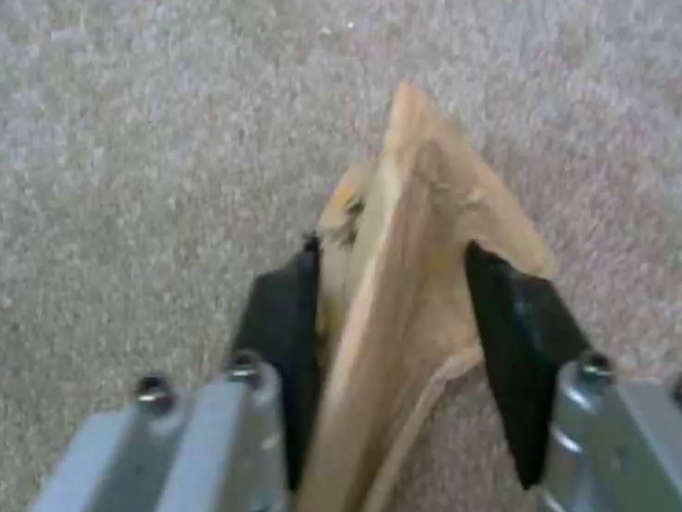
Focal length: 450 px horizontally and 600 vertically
Find the real distance, not the image one, between pixel (x=453, y=473) and pixel (x=574, y=407).
1) 4.4cm
2) 14.1cm
3) 6.5cm
4) 9.6cm
3
Could you estimate how far pixel (x=400, y=497) is from the camera?
1) 54.0cm
2) 27.1cm
3) 13.6cm
3
the depth at pixel (x=85, y=197)?
1) 52.2cm
2) 15.9cm
3) 35.1cm
4) 23.6cm
2
What's the range from the camera to pixel (x=418, y=482)?
1) 13.6cm
2) 7.0cm
1
Q: distance between pixel (x=437, y=268) and pixel (x=418, y=482)?
1) 2.8cm
2) 1.6cm
3) 0.9cm
4) 5.1cm
4
Compare pixel (x=458, y=296) with pixel (x=574, y=407): which one is closer to the camera?
1) pixel (x=458, y=296)
2) pixel (x=574, y=407)
2
